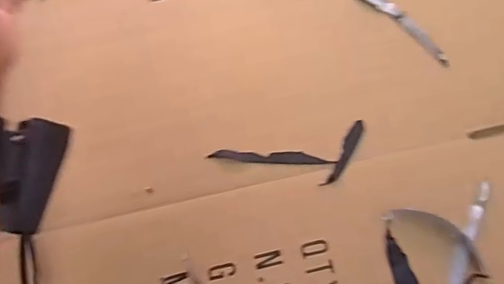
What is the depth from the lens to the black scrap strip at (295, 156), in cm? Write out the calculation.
Edge pixels: (206, 157), (365, 124)
True span across the line of sight ≈ 12.4 cm
Span in pixels = √((365 − 206)² + (157 − 124)²) = 162 px
Focal length ≈ 490 px
Distance = focal length × true span ÷ span in pixels = 490 × 12.4 ÷ 162 = 37.5 cm
